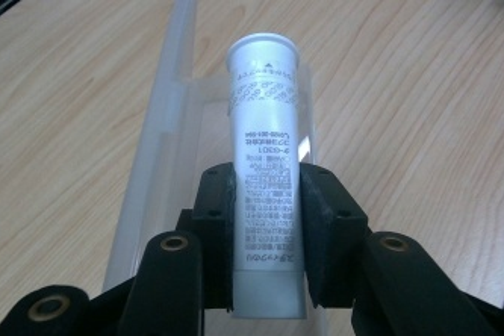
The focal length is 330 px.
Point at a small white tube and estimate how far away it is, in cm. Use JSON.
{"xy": [262, 56], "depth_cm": 11.3}
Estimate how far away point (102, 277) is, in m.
0.170
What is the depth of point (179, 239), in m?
0.075
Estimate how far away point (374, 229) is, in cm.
15.1
